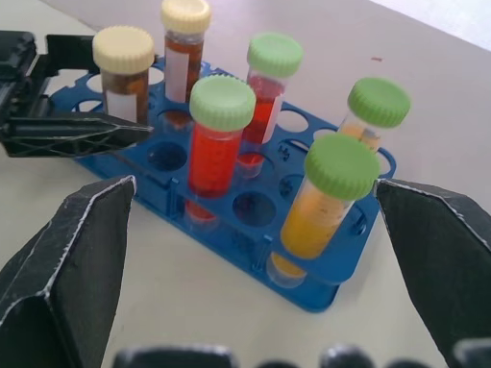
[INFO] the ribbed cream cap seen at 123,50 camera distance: 21.1 cm
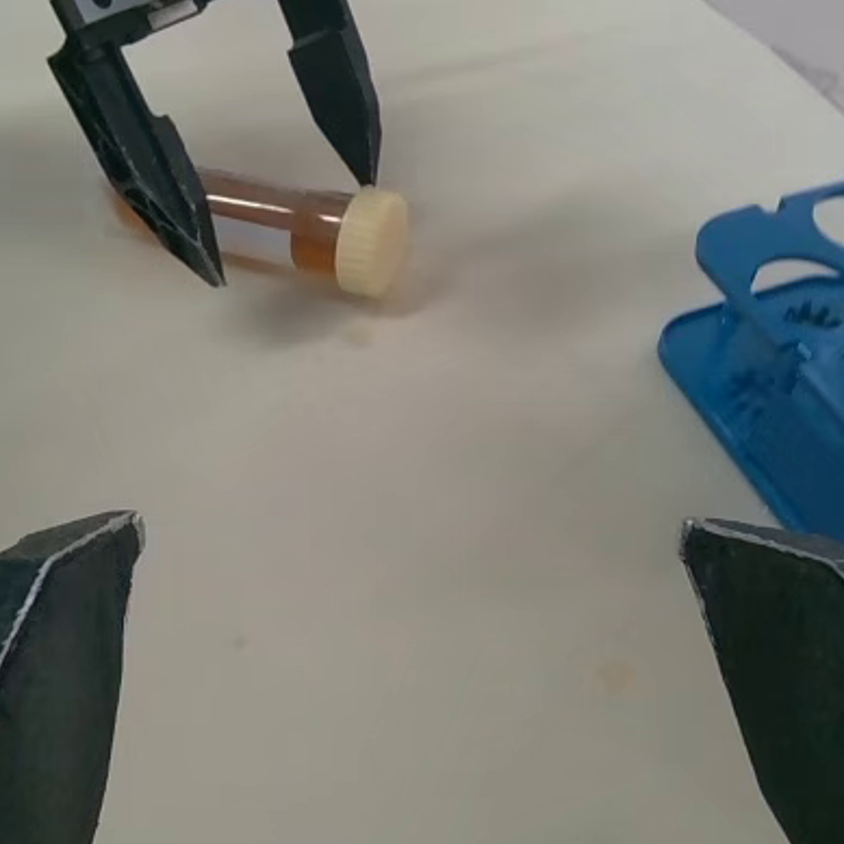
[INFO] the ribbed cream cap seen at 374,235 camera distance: 26.3 cm
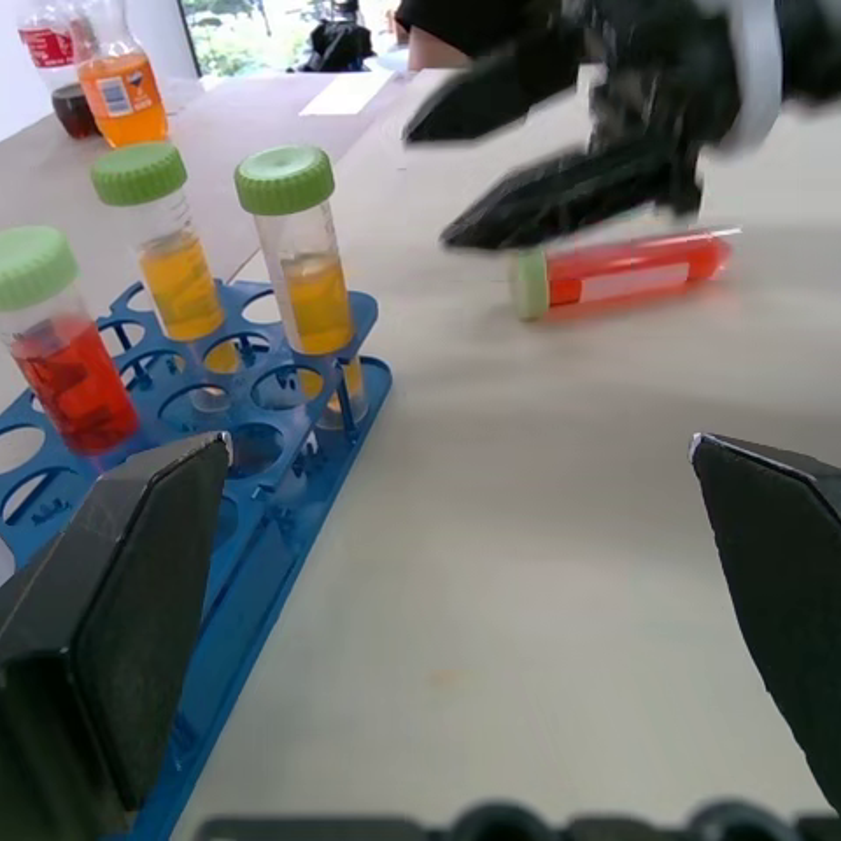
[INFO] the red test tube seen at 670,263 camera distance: 35.5 cm
